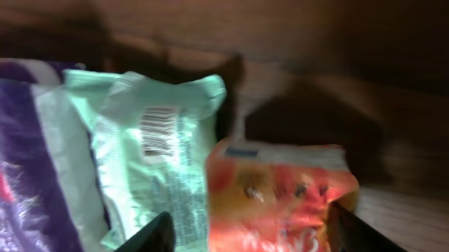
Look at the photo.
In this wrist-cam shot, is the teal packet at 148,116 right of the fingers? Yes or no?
no
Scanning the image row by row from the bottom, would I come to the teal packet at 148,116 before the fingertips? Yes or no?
no
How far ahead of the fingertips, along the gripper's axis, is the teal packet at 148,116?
roughly 0.9 in
